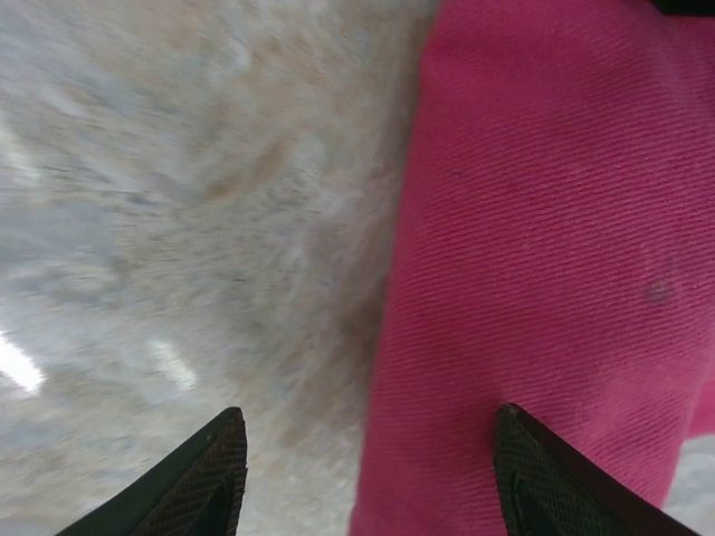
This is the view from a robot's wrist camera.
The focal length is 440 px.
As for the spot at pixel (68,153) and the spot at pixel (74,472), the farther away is the spot at pixel (74,472).
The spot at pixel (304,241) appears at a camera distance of 117 mm.
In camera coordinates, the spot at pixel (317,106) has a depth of 105 mm.
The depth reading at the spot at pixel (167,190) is 99 mm.
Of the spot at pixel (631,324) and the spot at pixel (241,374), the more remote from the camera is the spot at pixel (241,374).
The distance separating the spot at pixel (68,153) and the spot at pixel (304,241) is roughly 55 mm.
